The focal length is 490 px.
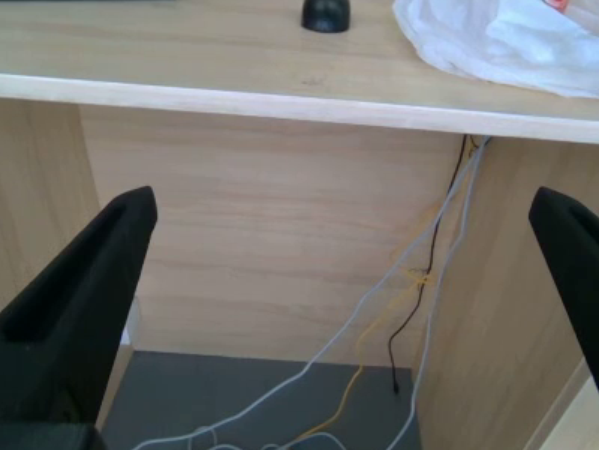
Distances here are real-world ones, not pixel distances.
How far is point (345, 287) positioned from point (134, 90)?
86.0 centimetres

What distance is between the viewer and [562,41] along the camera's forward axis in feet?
1.10

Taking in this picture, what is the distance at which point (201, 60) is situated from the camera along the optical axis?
16.54 inches

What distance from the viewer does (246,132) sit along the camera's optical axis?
36.62 inches

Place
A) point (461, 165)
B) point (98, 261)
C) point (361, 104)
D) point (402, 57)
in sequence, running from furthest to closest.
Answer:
point (461, 165), point (402, 57), point (361, 104), point (98, 261)

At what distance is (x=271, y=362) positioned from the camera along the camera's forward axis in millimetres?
1308

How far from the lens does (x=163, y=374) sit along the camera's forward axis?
1.29m

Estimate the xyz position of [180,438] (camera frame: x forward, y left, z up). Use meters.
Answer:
(1.169, 0.276, -0.503)

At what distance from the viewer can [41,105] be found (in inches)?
31.65

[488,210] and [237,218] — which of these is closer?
[488,210]

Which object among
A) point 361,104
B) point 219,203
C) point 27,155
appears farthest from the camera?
point 219,203

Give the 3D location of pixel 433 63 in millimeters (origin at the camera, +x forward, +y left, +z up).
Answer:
(440, -122, 144)

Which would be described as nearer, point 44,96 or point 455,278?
point 44,96

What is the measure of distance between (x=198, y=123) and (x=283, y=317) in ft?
1.79

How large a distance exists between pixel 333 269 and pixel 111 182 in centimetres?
50.9

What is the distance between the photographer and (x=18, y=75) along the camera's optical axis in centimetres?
36.9

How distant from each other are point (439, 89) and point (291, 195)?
62.8 cm

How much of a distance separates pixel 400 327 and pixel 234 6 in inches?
34.79

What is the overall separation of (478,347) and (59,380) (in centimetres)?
88.6

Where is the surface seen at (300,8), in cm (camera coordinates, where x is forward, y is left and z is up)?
(58.0, -0.3, 25.4)

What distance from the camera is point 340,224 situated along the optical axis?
104.7 centimetres

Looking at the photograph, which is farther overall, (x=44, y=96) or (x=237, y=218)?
(x=237, y=218)

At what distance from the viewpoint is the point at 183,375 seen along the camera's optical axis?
1.28 m
